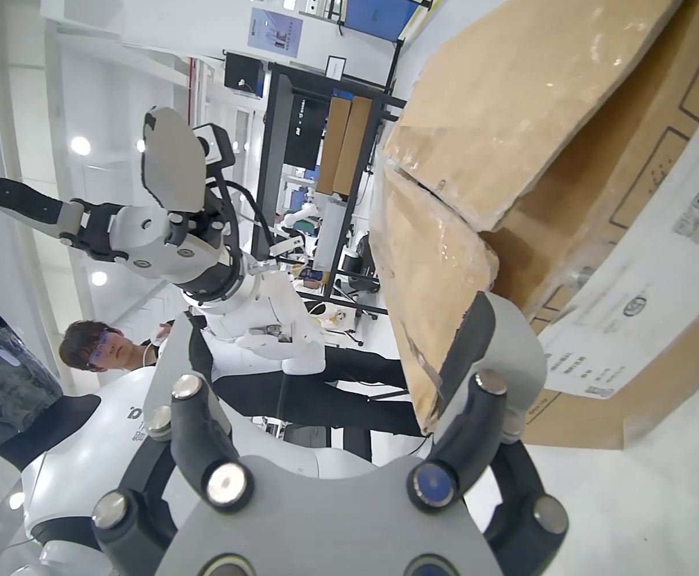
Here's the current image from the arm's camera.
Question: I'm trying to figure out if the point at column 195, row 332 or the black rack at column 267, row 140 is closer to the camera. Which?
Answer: the point at column 195, row 332

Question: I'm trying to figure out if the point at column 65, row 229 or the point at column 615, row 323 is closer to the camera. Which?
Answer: the point at column 615, row 323

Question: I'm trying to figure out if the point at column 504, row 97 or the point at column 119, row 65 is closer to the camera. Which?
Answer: the point at column 504, row 97

